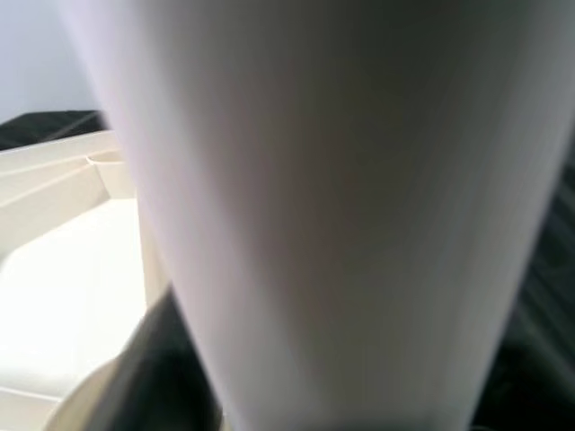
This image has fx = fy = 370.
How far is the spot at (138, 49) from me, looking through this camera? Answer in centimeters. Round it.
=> About 7 cm.
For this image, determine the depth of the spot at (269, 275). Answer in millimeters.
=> Estimated at 54 mm.
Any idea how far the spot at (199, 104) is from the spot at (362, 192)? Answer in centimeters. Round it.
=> Roughly 3 cm.
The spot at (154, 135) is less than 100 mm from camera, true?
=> Yes
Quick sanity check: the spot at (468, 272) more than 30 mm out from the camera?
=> Yes
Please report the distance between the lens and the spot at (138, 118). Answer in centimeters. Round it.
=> Somewhere near 8 cm.
